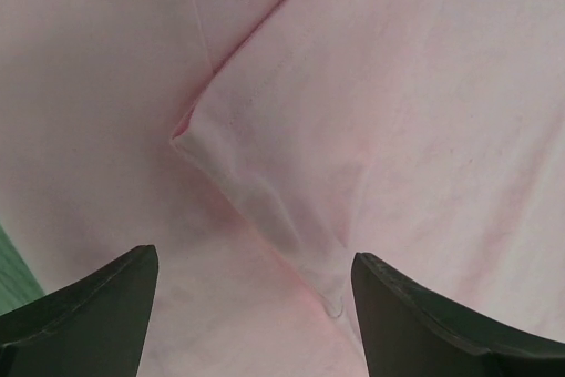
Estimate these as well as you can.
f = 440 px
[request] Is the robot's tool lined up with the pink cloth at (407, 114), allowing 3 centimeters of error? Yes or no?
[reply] No.
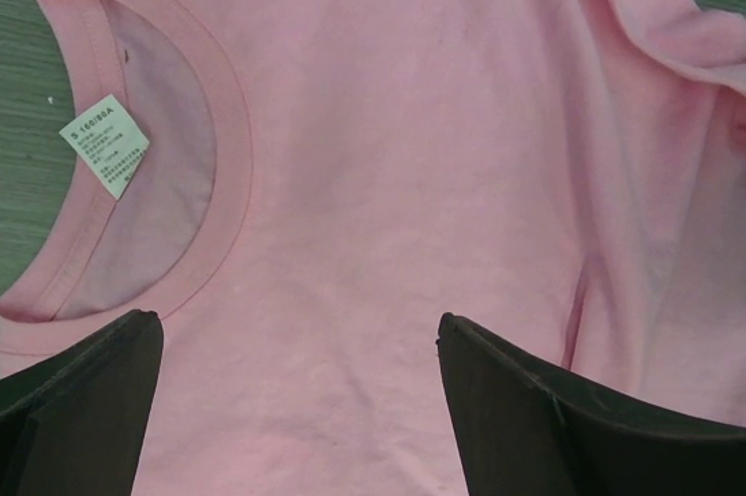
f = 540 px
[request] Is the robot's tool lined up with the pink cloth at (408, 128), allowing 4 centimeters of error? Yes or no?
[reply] No.
